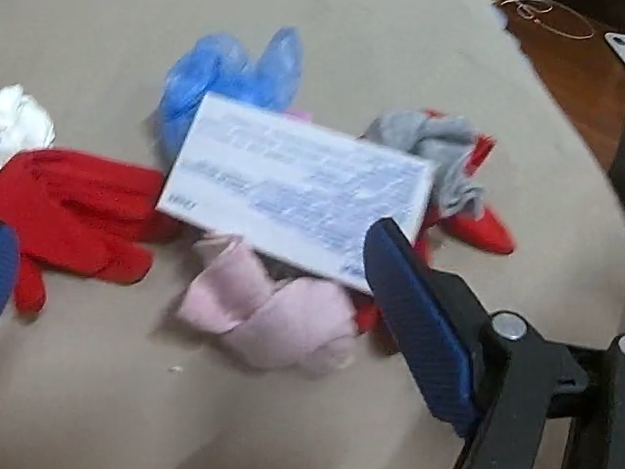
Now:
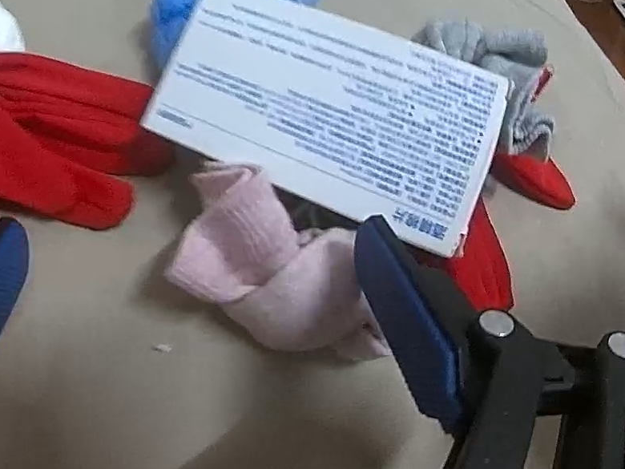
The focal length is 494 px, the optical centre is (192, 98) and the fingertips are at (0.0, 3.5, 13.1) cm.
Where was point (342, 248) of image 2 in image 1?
[305, 291]
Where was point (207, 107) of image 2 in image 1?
[205, 194]
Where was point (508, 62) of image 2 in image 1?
[441, 144]
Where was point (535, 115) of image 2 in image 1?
[465, 185]
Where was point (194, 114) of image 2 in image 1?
[195, 198]
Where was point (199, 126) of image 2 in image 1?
[199, 207]
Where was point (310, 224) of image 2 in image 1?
[282, 275]
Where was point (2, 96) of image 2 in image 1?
[46, 183]
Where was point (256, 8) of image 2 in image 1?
[240, 117]
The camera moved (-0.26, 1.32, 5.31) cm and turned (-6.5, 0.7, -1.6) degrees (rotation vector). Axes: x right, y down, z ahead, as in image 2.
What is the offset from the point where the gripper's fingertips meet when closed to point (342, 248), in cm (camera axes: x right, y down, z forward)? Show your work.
Match in image 1: (305, 291)
Lens distortion: noticeable, but triangulation still works here
Without the rotation = (305, 291) rotated by (6.5, -0.7, 1.6) degrees = (290, 231)
Shift in x = 290 − 342 = -52 px
Pixels from centre = 290 − 192 = 98 px
Depth = (focal length × move right − pixels from centre × move ahead) / shift = (494 × (-0.26) − 98 × 5.31) / (-52) = (-128.44 − 520.38) / (-52) = -648.82 / (-52) = 12.5 cm
Right of the camera ≈ 4.1 cm
Down from the camera ≈ 4.0 cm
From the fingertips = (right, down, depth) − fingertips = (4.1, 4.0, 12.5) − (0.0, 3.5, 13.1) = (4.1, 0.5, -0.6) cm
Would the fingertips close on that exact spot? maybe
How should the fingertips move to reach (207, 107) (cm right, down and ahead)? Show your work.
Match in image 1: (205, 194)
Lens distortion: small
Without the rotation = (205, 194) rotated by (6.5, -0.7, 1.6) degrees = (197, 137)
Shift in y = 137 − 107 = 30 px
Pixels from centre = 137 − 98 = 39 px
Depth = (focal length × move down − pixels from centre × move ahead) / shift = (494 × 1.32 − 39 × 5.31) / 30 = (652.08 − 207.09) / 30 = 444.99 / 30 = 14.8 cm
Right of the camera = (x − centre x) × depth / focal length = (207 − 192) × 14.8 / 494 = 0.4 cm
Down from the camera = (y − centre y) × depth / focal length = (107 − 98) × 14.8 / 494 = 0.3 cm
From the fingertips = (right, down, depth) − fingertips = (0.4, 0.3, 14.8) − (0.0, 3.5, 13.1) = (0.4, -3.2, 1.7) cm
Would the fingertips close on that exact spot? no
